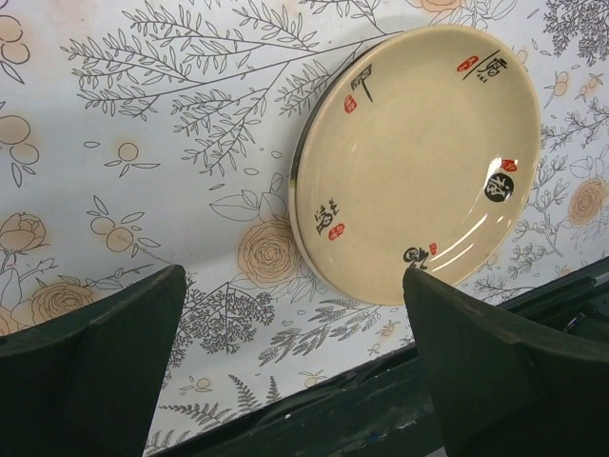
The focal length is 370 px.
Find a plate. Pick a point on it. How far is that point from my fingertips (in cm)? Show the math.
Where the fingertips would meet: pixel (293, 277), depth ≈ 14.9 cm
Plate: pixel (417, 154), depth ≈ 21.3 cm
Ahead = object depth - fingertip depth = 21.3 - 14.9 = 6.4 cm
Right of the fingertips ≈ 7.0 cm
Down from the fingertips ≈ -6.2 cm
Total distance = √(ahead² + right² + down²) = √(6.4² + 7.0² + (-6.2)²) = 11.3 cm
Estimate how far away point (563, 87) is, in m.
0.24
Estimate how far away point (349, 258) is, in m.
0.22
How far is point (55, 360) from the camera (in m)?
0.07
